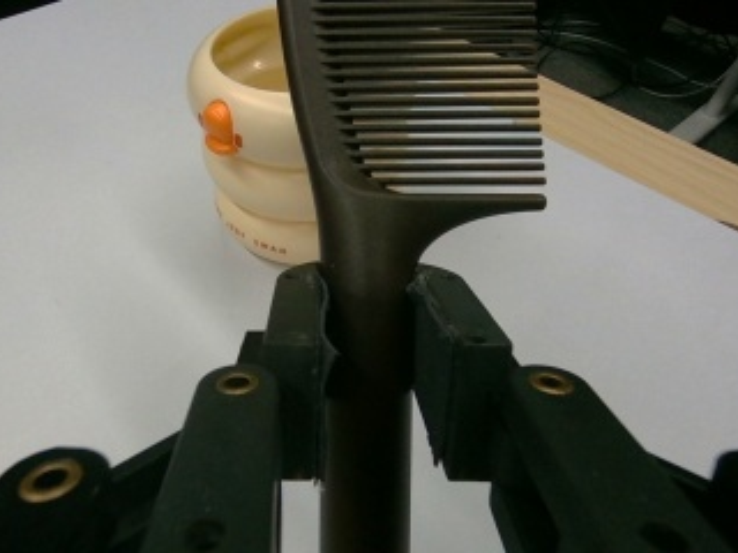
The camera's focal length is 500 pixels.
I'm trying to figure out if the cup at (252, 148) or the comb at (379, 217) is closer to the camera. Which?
comb
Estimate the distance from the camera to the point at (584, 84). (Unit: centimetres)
156.2
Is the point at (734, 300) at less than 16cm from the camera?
no
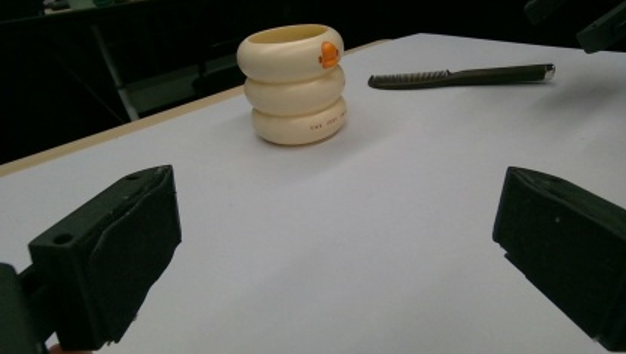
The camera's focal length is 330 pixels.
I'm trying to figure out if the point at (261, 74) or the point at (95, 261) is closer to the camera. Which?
point at (95, 261)
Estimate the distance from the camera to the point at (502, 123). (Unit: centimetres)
33.2
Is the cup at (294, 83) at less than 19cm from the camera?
no
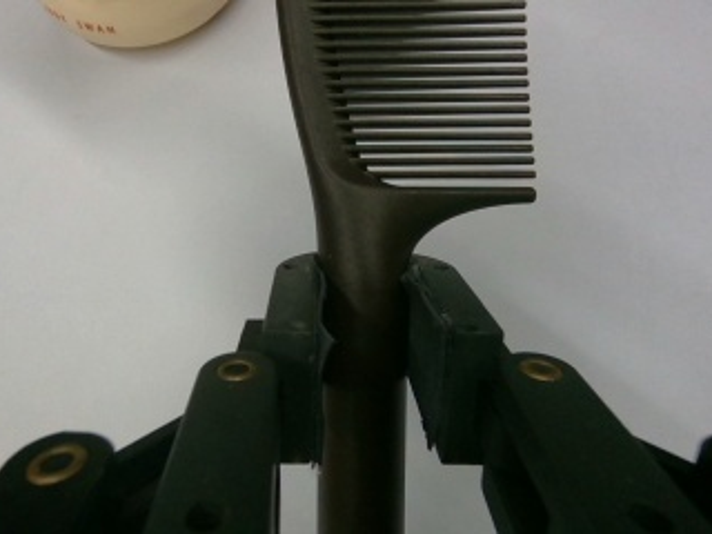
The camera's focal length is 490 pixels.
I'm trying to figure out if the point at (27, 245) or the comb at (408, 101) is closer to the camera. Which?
comb at (408, 101)
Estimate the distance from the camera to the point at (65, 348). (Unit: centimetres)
17.4
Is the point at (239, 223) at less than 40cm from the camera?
yes
